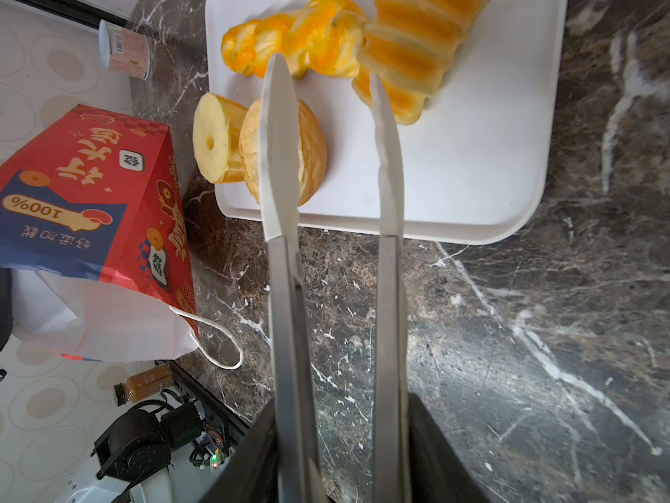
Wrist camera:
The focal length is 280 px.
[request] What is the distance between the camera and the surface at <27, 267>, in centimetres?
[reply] About 26.2 cm
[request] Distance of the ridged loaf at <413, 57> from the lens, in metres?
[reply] About 0.160 m
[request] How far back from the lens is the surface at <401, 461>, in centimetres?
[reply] About 6.9 cm
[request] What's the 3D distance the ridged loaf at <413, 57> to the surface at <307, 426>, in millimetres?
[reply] About 179 mm
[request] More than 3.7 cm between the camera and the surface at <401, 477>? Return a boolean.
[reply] True
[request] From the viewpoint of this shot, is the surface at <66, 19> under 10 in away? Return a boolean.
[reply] False
